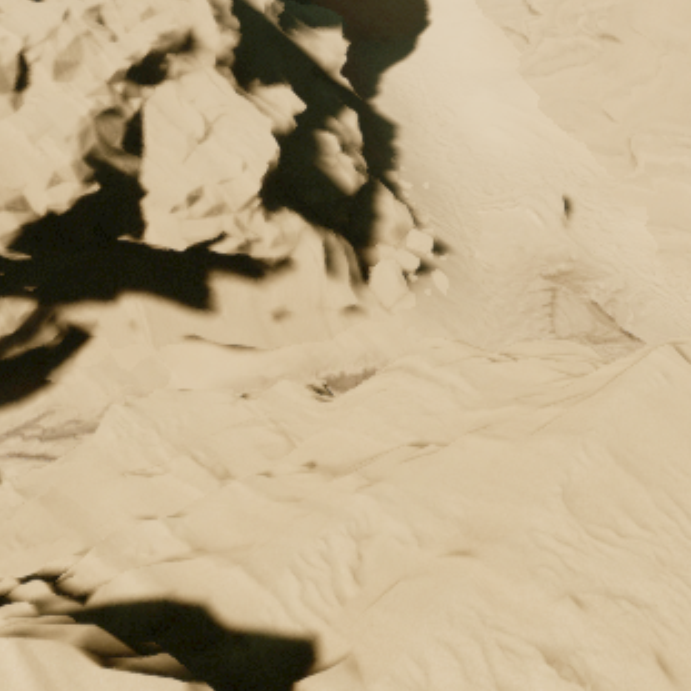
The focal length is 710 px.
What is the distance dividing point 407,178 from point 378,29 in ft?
47.8

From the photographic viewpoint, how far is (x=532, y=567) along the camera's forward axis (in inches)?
317

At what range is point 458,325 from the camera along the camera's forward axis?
2428 cm

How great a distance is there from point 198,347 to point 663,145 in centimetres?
2048

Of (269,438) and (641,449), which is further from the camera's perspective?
(269,438)

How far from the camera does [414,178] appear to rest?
30044 mm

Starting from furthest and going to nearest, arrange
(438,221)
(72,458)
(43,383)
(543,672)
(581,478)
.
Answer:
1. (438,221)
2. (43,383)
3. (72,458)
4. (581,478)
5. (543,672)

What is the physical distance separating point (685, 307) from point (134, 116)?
20.0 meters

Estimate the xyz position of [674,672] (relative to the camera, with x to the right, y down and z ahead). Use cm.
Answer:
(311, 299, 750)

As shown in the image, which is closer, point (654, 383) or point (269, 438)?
point (654, 383)

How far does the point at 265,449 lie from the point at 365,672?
5.47 meters

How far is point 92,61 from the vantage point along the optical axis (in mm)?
17775

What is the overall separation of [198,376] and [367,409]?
12.9 meters

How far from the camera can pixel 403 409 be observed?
11.3 meters

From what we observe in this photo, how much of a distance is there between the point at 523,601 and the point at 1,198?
13645 mm

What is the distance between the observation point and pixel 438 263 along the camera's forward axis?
26.2 meters

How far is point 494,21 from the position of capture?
36945mm

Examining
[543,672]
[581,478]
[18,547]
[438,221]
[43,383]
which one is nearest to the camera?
[543,672]

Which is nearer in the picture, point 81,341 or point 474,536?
point 474,536

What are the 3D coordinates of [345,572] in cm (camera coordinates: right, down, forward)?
(-1, 240, 845)

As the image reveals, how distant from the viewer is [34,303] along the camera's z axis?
842 inches

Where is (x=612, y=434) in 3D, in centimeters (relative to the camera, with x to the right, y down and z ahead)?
(310, 96, 870)

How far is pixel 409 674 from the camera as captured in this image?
7350mm
